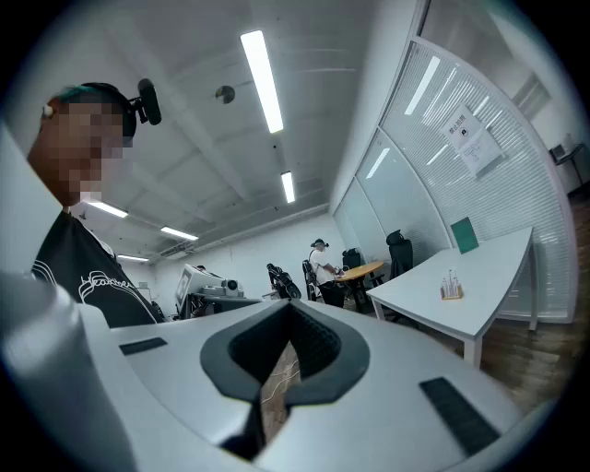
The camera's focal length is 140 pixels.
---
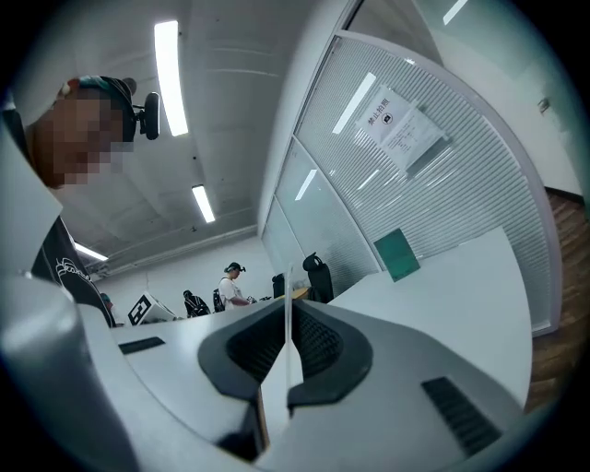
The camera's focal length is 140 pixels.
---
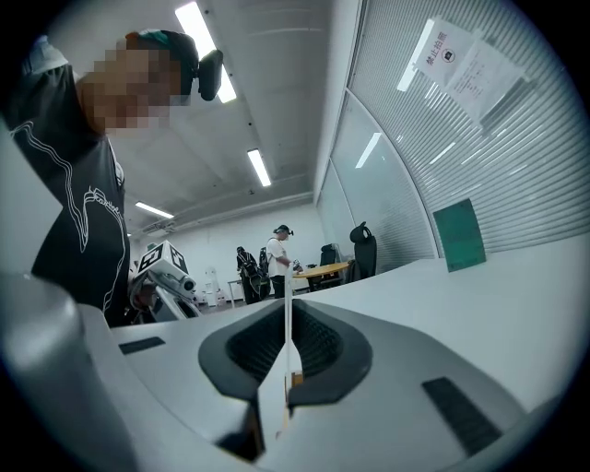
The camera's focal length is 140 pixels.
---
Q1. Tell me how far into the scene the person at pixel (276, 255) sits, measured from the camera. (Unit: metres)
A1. 2.25m

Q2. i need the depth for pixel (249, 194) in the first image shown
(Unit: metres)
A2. 4.23m

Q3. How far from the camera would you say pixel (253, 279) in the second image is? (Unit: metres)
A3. 3.91m

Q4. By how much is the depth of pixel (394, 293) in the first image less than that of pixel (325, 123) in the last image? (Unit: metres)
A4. 0.91m

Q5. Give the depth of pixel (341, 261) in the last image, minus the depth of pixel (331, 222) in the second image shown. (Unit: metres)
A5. 1.53m

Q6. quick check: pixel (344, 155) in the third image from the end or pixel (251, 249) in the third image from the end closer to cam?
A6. pixel (344, 155) in the third image from the end

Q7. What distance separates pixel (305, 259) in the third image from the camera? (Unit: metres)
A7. 4.14m

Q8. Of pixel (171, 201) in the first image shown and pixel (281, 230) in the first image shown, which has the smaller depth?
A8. pixel (171, 201) in the first image shown

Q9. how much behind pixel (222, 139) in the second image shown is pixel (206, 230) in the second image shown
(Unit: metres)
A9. 1.53m

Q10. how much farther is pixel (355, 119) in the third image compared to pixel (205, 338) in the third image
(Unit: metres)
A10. 1.08m

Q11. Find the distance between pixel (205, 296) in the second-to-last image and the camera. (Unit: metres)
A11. 3.32m

